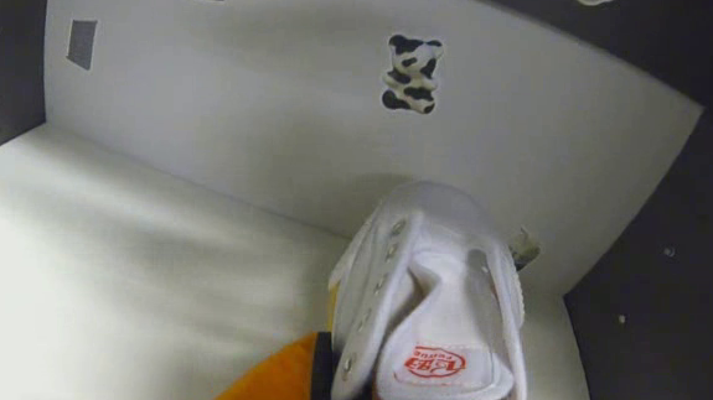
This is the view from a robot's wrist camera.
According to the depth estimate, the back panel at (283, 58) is 22.0 cm from the camera.
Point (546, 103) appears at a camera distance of 21.1 cm.
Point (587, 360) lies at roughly 23.6 cm from the camera.
